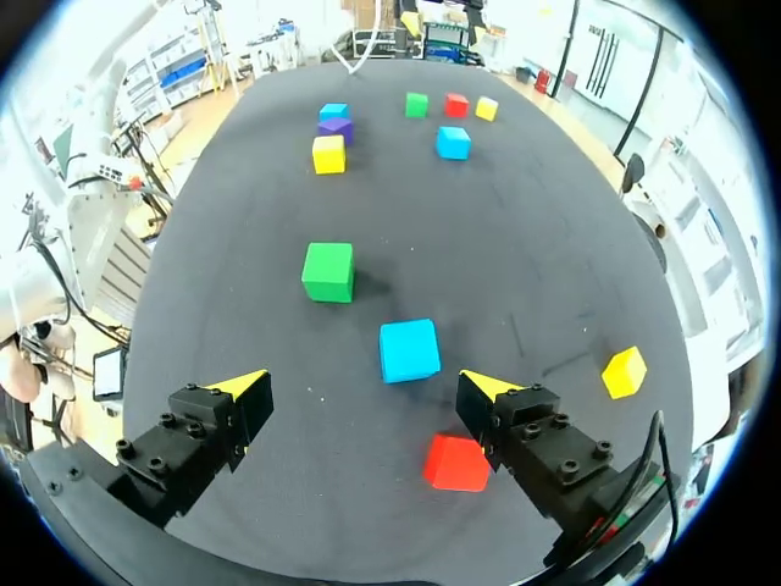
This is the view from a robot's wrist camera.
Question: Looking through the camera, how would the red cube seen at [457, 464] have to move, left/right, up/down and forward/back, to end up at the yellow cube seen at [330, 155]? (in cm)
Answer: Left by 8.6 cm, up by 22.0 cm and forward by 12.9 cm.

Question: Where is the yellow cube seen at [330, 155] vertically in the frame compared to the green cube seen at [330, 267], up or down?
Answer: Up.

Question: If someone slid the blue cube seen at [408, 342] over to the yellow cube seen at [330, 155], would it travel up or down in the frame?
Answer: Up.

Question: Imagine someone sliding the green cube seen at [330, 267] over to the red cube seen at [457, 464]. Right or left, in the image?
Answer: Right.

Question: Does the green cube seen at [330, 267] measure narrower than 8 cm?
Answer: Yes.

